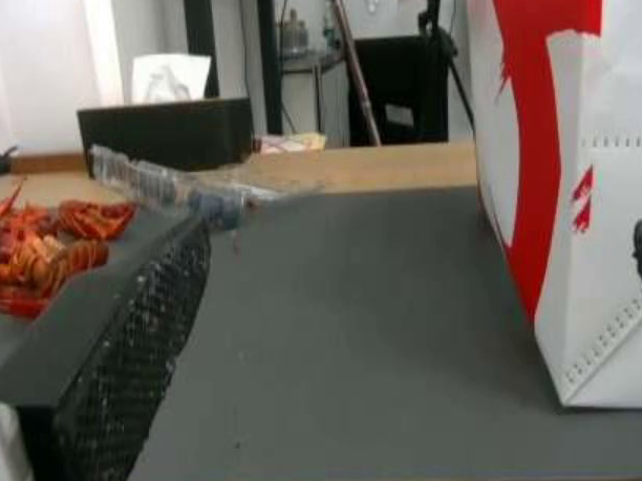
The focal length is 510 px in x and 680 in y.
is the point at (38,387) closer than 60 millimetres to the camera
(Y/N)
N

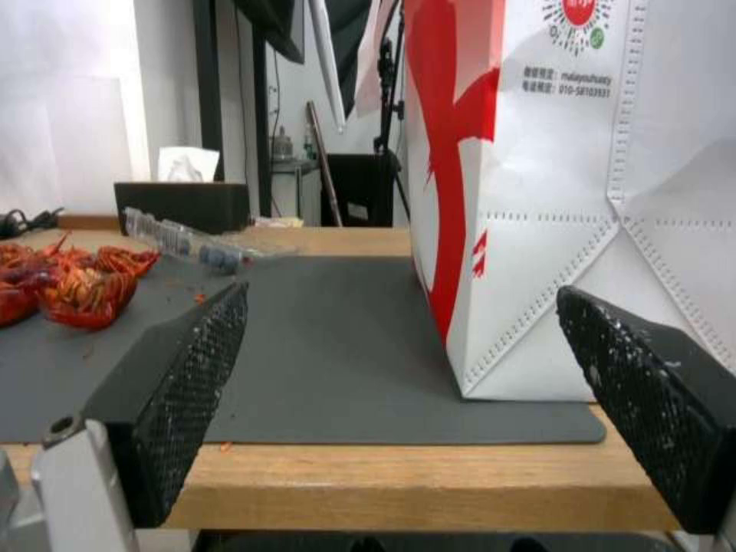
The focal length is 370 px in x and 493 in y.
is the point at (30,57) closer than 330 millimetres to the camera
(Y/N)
N

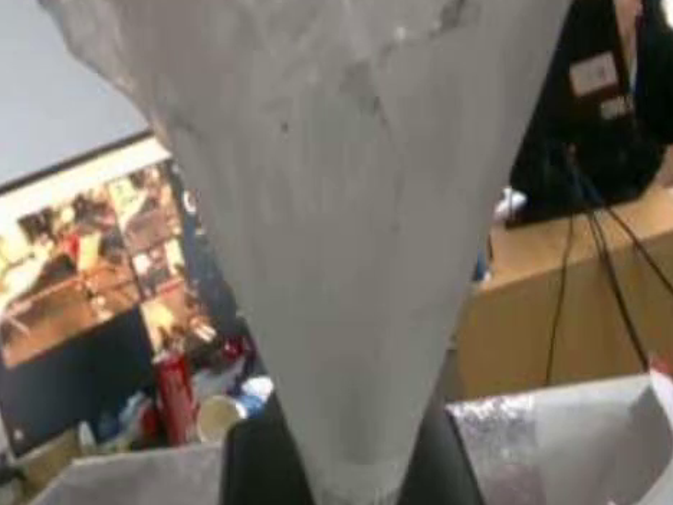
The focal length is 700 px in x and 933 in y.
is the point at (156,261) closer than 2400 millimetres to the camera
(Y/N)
Y

